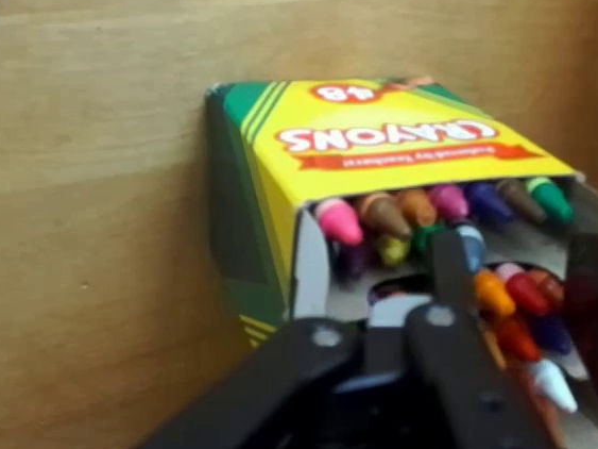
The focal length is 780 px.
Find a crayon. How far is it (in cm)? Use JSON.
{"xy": [336, 216], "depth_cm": 16.3}
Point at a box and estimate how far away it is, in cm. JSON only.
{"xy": [317, 138], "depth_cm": 19.7}
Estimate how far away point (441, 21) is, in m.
0.256
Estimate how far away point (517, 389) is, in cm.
10.0
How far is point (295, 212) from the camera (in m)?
0.164
